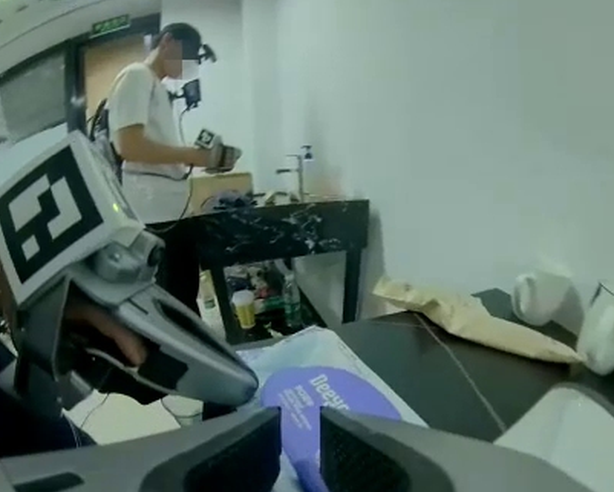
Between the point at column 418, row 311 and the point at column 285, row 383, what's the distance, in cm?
21.5 cm
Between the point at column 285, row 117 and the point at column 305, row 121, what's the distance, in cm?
34.7 cm
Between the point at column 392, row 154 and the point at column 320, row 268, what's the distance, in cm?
65.2 cm
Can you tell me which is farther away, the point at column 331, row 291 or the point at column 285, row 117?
The point at column 285, row 117
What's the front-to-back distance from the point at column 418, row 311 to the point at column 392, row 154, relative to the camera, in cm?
31.1 cm
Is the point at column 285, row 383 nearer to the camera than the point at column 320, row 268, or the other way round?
The point at column 285, row 383
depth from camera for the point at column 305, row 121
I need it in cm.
111.1 cm
